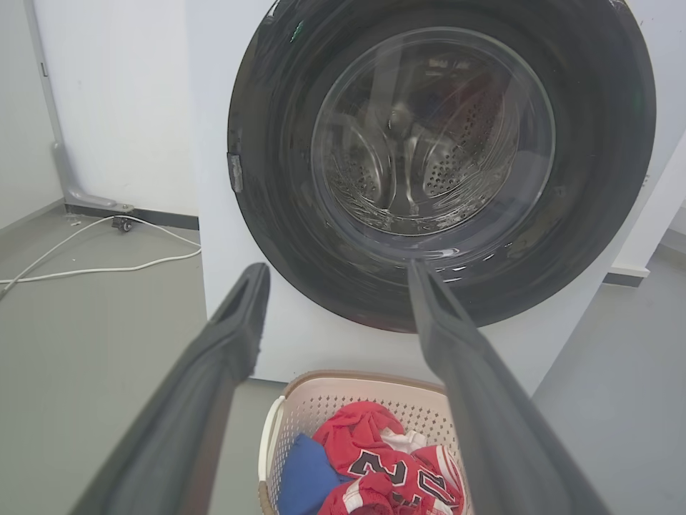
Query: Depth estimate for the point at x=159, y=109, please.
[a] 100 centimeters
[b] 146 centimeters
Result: a
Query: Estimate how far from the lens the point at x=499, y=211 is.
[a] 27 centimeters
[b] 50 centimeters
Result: b
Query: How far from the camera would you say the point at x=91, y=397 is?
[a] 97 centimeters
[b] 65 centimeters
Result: b
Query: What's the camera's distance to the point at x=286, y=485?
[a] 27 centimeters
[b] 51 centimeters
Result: b
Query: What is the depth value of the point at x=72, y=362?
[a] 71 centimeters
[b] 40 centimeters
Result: a
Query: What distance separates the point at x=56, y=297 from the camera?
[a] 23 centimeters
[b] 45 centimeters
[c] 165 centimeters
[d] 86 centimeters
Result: d
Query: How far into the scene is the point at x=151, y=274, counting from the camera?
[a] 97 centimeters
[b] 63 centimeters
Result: a
